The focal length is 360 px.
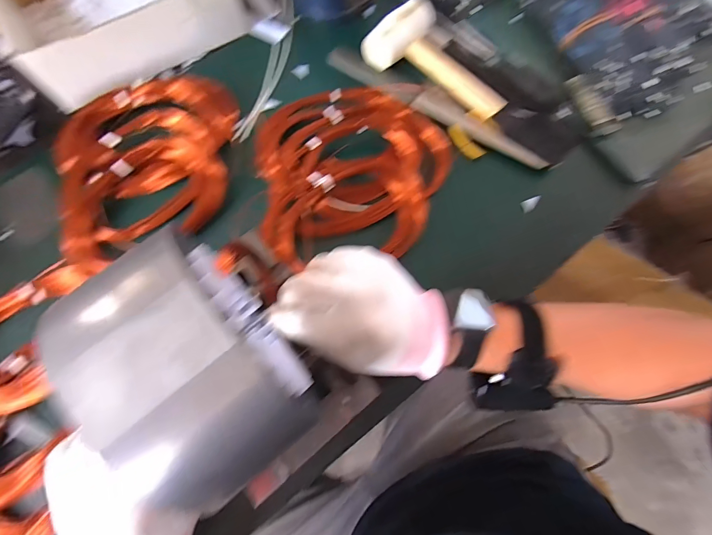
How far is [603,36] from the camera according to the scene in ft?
1.389

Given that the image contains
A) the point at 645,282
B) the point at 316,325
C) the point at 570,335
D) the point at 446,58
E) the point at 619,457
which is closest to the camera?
the point at 316,325

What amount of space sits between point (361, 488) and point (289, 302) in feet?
1.145

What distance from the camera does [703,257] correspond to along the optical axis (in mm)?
1034

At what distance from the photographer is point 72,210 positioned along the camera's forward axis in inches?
14.61

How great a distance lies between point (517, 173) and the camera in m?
0.414

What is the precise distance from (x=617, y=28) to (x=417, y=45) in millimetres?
235

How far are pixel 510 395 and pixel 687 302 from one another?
0.642m

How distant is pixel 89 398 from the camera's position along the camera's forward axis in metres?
0.152

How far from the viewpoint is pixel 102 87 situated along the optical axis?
1.340 ft

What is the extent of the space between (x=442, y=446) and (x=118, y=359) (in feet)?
1.282

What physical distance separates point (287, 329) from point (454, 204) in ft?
0.954

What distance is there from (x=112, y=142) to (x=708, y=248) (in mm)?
1405

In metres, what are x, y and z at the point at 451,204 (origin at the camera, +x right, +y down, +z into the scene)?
(0.122, -0.081, 0.455)

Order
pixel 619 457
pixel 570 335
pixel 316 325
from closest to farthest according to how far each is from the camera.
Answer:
pixel 316 325 < pixel 570 335 < pixel 619 457

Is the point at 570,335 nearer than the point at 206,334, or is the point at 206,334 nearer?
the point at 206,334

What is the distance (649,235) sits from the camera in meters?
1.104

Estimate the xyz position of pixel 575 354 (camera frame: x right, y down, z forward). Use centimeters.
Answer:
(21.7, 8.6, 35.1)

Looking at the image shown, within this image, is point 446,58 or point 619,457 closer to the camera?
point 446,58

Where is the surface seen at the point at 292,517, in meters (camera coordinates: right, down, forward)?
(-0.082, 0.319, 0.454)

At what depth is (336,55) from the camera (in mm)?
441

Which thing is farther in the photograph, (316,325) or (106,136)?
(106,136)

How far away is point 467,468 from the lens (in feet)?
1.324
